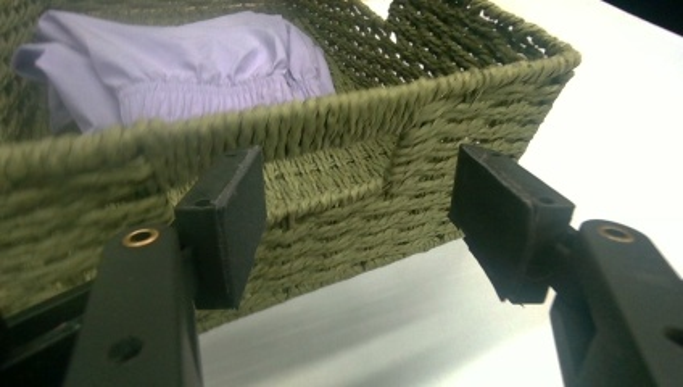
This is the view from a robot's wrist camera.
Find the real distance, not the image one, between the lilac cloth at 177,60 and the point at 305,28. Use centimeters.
roughly 20.5 cm
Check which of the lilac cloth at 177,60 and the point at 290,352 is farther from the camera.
the lilac cloth at 177,60
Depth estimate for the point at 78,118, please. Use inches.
roughly 7.8 in
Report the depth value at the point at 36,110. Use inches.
roughly 9.6 in
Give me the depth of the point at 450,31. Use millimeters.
roughly 200 mm
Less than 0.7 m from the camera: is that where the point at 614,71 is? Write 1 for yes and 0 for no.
1
